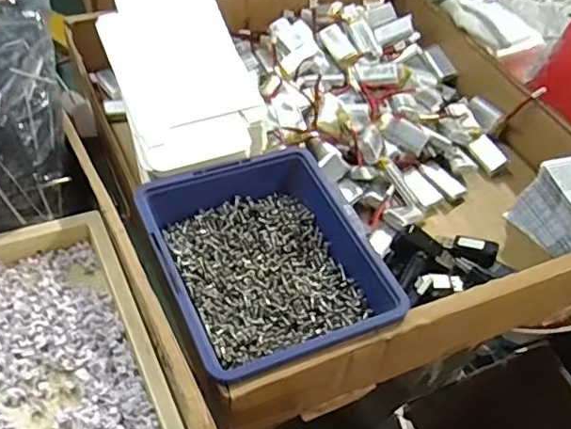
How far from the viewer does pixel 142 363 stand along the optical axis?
30.1cm

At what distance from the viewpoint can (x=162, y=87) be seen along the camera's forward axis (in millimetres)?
393

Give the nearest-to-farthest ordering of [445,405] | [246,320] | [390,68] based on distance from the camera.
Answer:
1. [246,320]
2. [390,68]
3. [445,405]

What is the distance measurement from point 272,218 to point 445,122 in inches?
8.00

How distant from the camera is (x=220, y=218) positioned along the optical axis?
0.36 meters

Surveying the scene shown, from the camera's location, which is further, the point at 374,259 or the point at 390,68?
the point at 390,68

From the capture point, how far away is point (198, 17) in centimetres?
44.3

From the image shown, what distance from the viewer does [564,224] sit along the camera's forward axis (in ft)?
1.36

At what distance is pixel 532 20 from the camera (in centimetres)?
124.7

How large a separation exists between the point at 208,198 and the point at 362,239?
0.10 m

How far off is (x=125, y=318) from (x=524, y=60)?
0.47 metres

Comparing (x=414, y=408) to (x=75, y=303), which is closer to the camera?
(x=75, y=303)

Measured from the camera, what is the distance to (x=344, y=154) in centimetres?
44.1

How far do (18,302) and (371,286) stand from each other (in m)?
0.22

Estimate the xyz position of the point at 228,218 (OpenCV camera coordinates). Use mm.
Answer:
(-39, 4, 366)

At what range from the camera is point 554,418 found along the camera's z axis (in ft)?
2.73

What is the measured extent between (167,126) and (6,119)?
0.10m

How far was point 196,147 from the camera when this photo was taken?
36.8 centimetres

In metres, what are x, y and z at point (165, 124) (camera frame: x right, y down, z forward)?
(-0.081, -0.058, 0.373)

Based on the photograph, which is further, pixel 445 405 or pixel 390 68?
pixel 445 405

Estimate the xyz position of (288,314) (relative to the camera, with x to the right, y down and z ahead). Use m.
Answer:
(0.001, 0.061, 0.330)

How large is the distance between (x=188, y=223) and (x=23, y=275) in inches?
4.44

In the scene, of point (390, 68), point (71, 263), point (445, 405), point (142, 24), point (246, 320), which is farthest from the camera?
point (445, 405)
